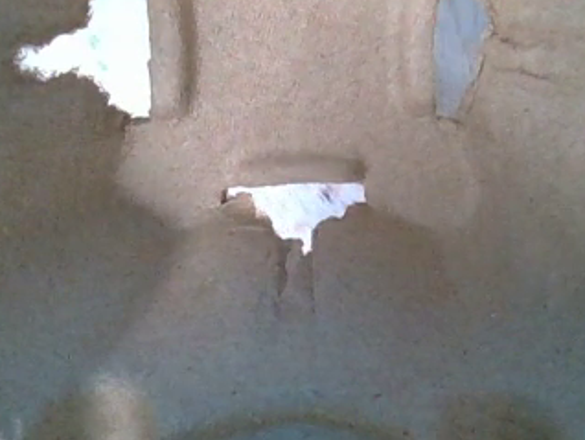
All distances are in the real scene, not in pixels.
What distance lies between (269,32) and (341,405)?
55 mm

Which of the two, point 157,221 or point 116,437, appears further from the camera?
point 157,221

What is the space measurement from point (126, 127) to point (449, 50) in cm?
5.0

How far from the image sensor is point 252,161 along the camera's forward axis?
112mm

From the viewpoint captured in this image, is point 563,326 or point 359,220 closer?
point 563,326

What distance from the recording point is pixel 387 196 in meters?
0.114

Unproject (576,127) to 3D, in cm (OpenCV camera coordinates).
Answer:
(3.4, -1.1, 8.8)

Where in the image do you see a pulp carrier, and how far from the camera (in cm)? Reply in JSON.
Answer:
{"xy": [304, 175], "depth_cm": 11.3}

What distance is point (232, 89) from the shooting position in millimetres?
109

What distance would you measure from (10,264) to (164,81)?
0.117 feet

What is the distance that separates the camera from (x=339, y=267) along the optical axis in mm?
103

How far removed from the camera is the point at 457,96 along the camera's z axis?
4.36 inches

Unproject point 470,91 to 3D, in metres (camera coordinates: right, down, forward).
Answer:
(0.026, -0.019, 0.107)

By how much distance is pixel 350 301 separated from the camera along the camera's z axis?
9.7 centimetres

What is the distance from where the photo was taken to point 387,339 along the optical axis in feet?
0.304

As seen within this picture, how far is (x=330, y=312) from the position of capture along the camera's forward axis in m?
0.095
